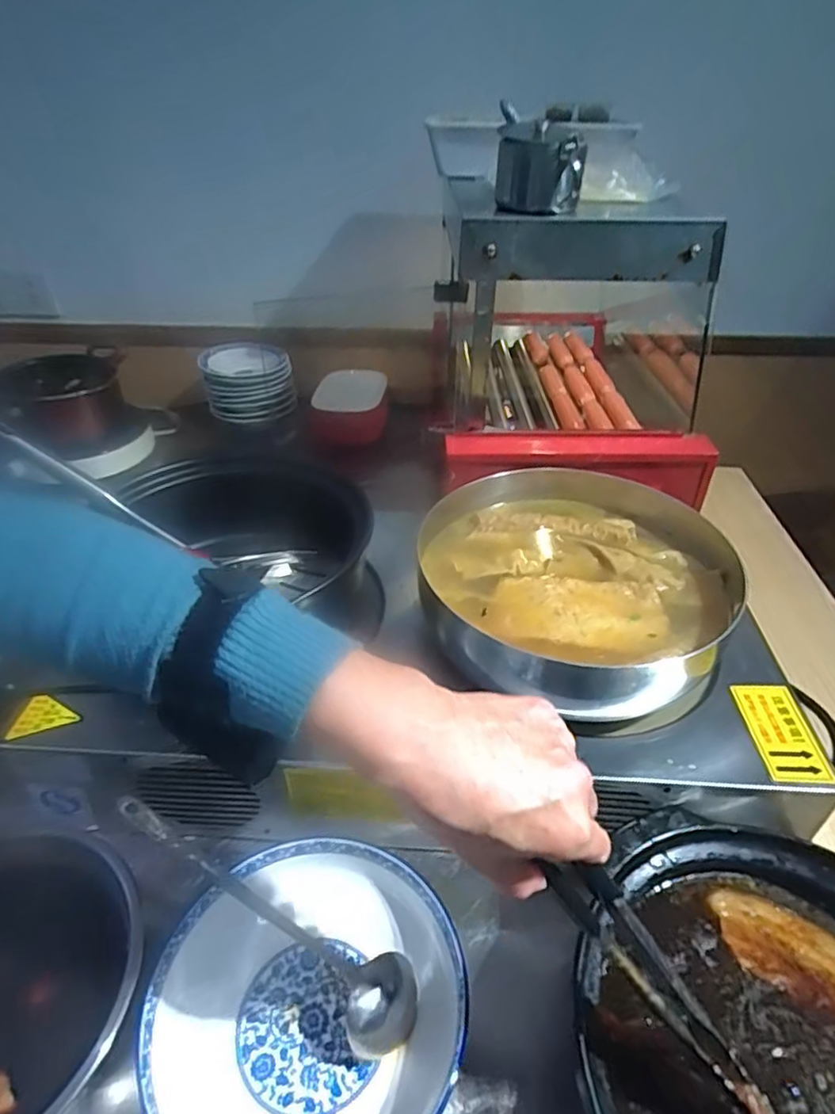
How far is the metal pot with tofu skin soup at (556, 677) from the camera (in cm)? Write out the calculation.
Opposite edges: (417, 592), (747, 592)
Physical span ≈ 33.6 cm
Span in the image = 747 − 417 = 330 px
Focal length ≈ 630 px
Distance from the camera = focal length × physical span ÷ span in the image = 630 × 33.6 ÷ 330 = 64.1 cm
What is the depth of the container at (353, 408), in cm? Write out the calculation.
Opposite edges: (309, 408), (388, 408)
Physical span ≈ 15.6 cm
Span in the image = 388 − 309 = 79 px
Distance from the camera = focal length × physical span ÷ span in the image = 630 × 15.6 ÷ 79 = 124.4 cm
